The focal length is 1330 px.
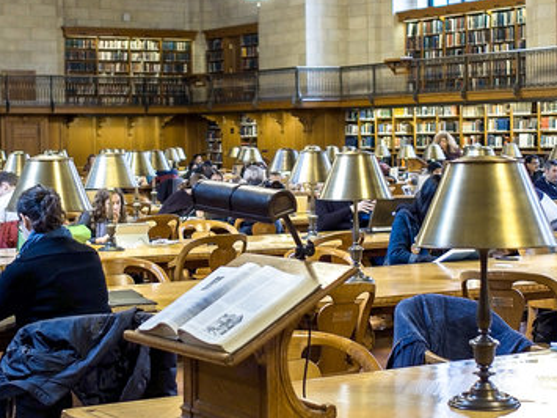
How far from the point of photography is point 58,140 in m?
24.7

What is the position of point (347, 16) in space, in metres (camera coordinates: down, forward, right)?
(-3.45, 23.84, 1.24)

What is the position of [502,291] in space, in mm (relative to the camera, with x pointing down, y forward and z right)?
(334, 5400, 912)

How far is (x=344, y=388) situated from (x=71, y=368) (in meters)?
1.13

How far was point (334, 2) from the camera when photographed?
23.8 m

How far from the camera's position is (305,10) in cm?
2340

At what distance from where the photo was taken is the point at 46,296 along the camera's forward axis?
448cm

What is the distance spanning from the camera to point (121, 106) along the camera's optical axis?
25.0 m

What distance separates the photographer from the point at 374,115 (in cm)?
2278

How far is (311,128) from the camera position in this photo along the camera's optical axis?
2354cm

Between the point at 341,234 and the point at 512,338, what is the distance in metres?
3.26

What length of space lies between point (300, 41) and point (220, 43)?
2.88m

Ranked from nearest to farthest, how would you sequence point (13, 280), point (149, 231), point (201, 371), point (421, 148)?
point (201, 371) < point (13, 280) < point (149, 231) < point (421, 148)

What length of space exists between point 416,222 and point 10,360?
11.6 feet

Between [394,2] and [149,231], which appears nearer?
[149,231]

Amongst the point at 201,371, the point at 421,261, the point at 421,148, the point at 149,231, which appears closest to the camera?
the point at 201,371

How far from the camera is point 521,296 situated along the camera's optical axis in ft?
17.7

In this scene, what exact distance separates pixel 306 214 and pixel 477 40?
38.9ft

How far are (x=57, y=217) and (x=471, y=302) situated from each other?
146 cm

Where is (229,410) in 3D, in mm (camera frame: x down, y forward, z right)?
(400, 2647, -96)

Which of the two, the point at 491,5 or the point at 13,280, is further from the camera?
the point at 491,5

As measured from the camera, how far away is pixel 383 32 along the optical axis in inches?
921

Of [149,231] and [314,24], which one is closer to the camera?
[149,231]
